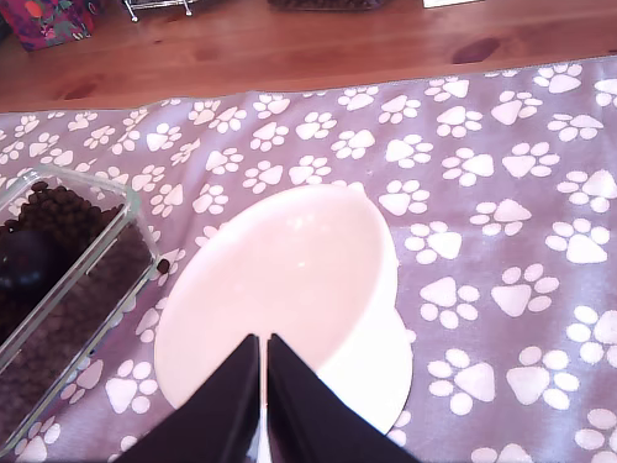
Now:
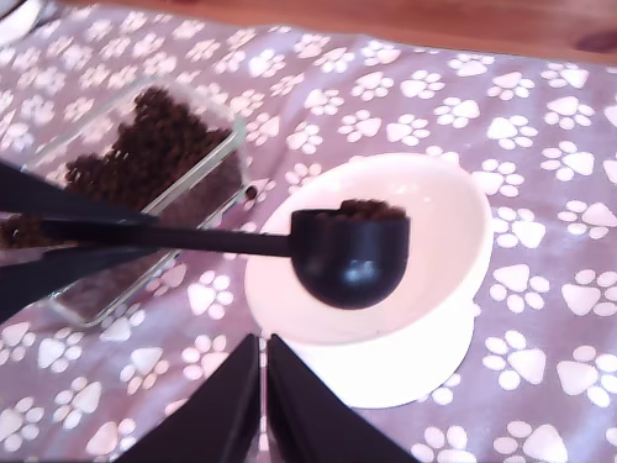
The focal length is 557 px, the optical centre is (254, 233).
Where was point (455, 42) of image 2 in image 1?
[340, 80]
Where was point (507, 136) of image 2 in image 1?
[405, 156]
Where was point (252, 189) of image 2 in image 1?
[164, 263]
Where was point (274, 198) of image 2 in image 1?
[184, 264]
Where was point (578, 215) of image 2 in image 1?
[489, 216]
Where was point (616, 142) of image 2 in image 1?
[509, 138]
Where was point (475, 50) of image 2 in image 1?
[360, 83]
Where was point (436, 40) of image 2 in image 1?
[322, 82]
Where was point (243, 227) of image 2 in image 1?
[159, 303]
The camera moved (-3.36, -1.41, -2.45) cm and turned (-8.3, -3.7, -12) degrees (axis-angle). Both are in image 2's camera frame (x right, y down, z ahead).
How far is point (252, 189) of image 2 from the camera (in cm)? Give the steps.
Match in image 1: (164, 263)
Lens distortion: small
Without the rotation = (164, 263) rotated by (8.3, 3.7, 12) degrees = (204, 167)
Disparity in x = 204 - 252 = -48 px
Pixels from centre = 204 - 254 = -50 px
Depth = (focal length · move right - pixels from centre · move ahead) / disparity = (557 · (-3.36) - (-50) · (-2.45)) / (-48) = (-1871.52 - 122.5) / (-48) = -1994.02 / (-48) = 41.5 cm
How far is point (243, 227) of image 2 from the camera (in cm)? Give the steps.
Match in image 1: (159, 303)
Lens distortion: small
Without the rotation = (159, 303) rotated by (8.3, 3.7, 12) degrees = (192, 205)
Disparity in x = 192 - 243 = -51 px
Pixels from centre = 192 - 254 = -62 px
Depth = (focal length · move right - pixels from centre · move ahead) / disparity = (557 · (-3.36) - (-62) · (-2.45)) / (-51) = (-1871.52 - 151.9) / (-51) = -2023.42 / (-51) = 39.7 cm
